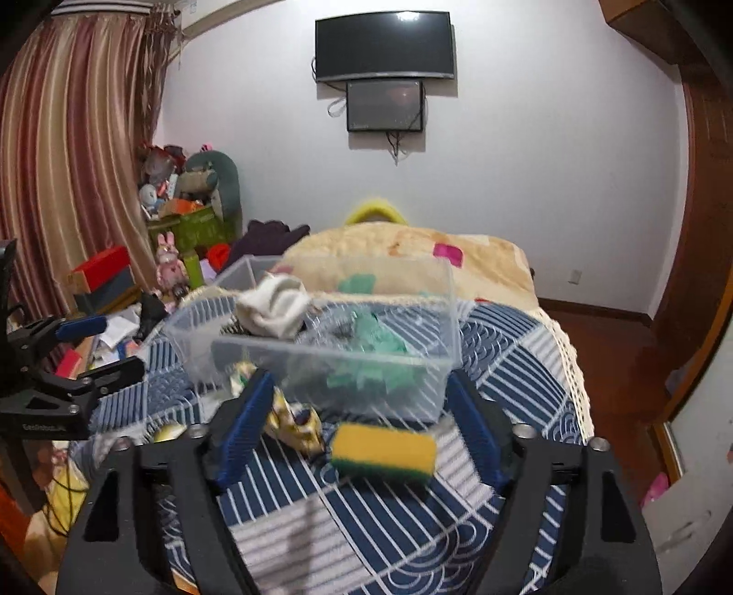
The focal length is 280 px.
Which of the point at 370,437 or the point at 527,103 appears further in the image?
the point at 527,103

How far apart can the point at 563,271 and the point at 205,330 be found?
1.805m

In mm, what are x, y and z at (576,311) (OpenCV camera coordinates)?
(1427, 49, 1458)

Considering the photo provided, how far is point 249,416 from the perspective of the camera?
8.1 cm

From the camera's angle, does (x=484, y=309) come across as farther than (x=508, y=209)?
No

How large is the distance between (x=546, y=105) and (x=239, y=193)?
185.5 cm

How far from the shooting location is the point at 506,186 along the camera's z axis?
4.131ft

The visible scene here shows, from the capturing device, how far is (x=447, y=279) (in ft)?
0.883

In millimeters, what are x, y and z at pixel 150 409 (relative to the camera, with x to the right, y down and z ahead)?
(-224, 113, 227)

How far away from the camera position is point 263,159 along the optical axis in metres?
1.494

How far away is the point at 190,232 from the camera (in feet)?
4.438

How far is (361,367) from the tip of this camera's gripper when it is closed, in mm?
53

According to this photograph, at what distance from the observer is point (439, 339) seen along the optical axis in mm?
287

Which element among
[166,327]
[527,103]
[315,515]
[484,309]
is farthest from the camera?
[527,103]

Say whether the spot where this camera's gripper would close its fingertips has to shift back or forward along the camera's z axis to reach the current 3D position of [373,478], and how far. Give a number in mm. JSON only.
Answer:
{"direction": "forward", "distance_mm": 39}

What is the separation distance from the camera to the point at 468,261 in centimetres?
72.5

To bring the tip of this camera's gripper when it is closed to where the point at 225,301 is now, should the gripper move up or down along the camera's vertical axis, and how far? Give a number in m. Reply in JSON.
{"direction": "up", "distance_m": 0.040}

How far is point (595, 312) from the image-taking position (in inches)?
55.80

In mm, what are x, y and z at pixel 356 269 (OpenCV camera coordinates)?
(-3, -40, 324)

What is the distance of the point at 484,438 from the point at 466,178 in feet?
4.958

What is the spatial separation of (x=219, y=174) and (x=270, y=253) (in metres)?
1.095

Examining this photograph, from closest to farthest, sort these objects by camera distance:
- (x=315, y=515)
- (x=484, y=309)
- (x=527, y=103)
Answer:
(x=315, y=515)
(x=484, y=309)
(x=527, y=103)

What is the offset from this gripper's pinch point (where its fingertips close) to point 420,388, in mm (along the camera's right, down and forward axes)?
(41, 20, 54)

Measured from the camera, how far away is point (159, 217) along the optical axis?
4.204ft

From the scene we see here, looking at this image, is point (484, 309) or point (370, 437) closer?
point (370, 437)

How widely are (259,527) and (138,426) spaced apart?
0.178 metres

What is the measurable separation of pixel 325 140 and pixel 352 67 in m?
0.449
